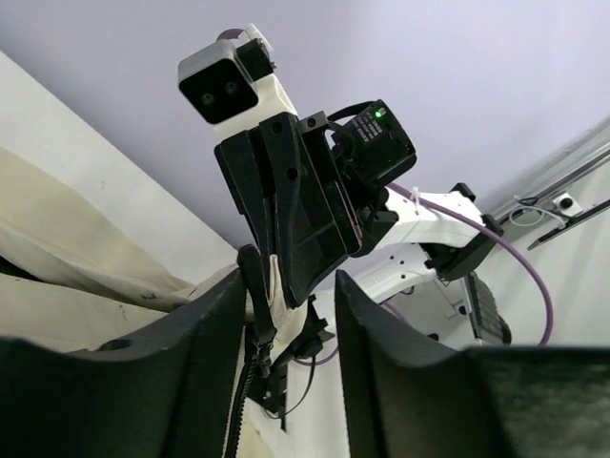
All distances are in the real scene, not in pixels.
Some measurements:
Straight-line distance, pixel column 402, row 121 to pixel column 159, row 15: 48.3 cm.
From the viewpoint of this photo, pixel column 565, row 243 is 106.0 cm away.
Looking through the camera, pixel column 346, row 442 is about 70.4 cm away.
